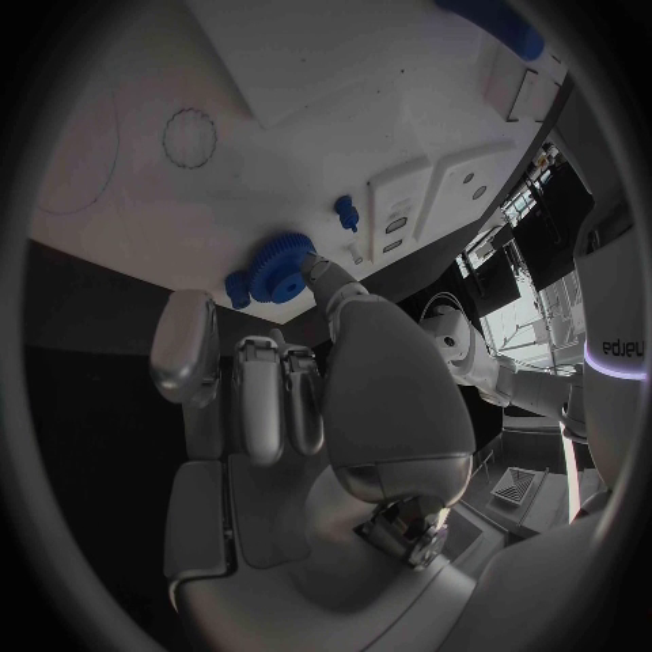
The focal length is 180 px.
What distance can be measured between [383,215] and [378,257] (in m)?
0.072

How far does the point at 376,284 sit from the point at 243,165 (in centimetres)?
30.6

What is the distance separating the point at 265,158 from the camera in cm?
7.3

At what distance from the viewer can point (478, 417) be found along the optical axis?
1.039 m

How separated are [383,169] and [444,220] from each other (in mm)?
145

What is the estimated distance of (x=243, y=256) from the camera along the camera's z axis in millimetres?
127

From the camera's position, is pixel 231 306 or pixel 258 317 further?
pixel 258 317

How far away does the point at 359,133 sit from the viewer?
0.253 ft

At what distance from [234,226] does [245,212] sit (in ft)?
0.035

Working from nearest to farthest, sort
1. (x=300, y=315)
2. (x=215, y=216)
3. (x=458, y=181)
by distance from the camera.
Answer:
(x=215, y=216), (x=458, y=181), (x=300, y=315)

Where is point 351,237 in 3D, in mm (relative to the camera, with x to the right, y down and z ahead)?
(28, -68, 166)

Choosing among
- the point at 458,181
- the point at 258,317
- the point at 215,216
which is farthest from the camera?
the point at 258,317

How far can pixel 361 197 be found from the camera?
0.123 metres

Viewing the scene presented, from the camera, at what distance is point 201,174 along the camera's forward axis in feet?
0.207

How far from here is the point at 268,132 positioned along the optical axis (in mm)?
62

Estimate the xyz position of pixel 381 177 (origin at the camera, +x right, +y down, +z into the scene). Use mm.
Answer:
(42, -83, 108)

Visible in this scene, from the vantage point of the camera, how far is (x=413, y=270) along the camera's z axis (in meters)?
0.362

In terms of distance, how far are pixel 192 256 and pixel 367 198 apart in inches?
5.18

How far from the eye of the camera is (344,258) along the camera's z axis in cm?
19.8

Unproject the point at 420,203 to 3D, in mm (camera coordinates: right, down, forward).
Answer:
(90, -90, 138)

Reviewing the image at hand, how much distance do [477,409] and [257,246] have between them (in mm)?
1674

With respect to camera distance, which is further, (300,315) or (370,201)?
(300,315)
